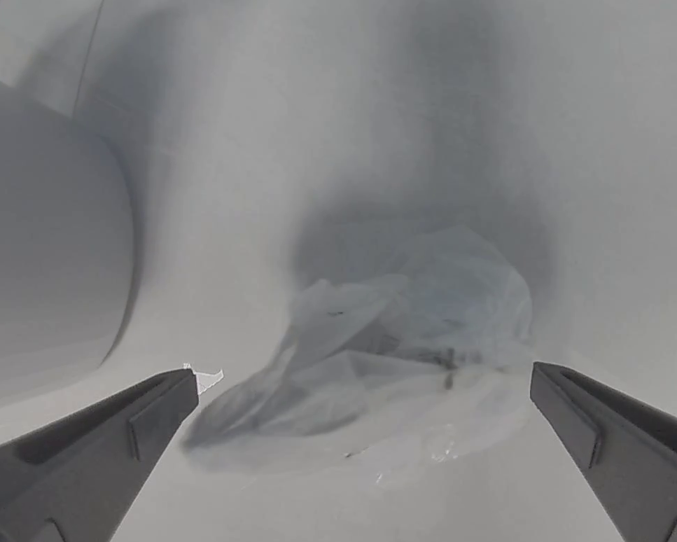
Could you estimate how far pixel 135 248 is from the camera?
0.653 feet

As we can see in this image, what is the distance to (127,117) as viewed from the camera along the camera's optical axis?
0.671 feet

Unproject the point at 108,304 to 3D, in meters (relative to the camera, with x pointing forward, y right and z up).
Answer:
(0.183, -0.127, -0.022)

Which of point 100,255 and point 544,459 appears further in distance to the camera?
point 100,255

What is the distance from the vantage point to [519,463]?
14.1cm

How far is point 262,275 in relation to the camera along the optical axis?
17.6 centimetres

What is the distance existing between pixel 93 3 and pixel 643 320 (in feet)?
1.453

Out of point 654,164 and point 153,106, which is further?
point 153,106

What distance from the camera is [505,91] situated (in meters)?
0.141

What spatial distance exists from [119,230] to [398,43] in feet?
0.598

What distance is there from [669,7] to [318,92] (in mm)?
200

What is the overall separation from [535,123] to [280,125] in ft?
0.409

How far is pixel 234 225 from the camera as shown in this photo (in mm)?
180

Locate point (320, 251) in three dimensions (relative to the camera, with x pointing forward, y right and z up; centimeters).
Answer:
(16.7, -0.8, 0.9)

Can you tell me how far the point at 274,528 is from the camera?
0.175 metres

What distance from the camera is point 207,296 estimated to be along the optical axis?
7.28 inches

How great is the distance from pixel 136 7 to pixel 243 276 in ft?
0.748

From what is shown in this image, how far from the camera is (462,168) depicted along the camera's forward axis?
0.148 meters

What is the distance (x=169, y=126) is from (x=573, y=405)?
230 mm

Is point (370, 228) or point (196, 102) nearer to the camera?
point (370, 228)

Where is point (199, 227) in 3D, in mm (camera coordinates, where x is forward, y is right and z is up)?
(187, -74, 22)
